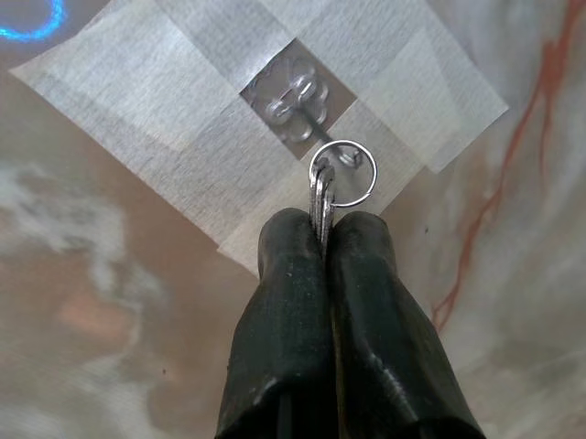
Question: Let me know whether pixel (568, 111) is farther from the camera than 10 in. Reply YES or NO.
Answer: NO

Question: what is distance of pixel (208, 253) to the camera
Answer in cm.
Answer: The estimated depth of pixel (208, 253) from the camera is 11 cm.

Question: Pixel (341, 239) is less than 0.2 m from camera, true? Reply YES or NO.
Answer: YES

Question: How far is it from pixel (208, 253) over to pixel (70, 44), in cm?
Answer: The estimated distance from pixel (70, 44) to pixel (208, 253) is 6 cm.

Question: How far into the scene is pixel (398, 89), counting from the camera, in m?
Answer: Pixel (398, 89) appears at a camera distance of 0.11 m.

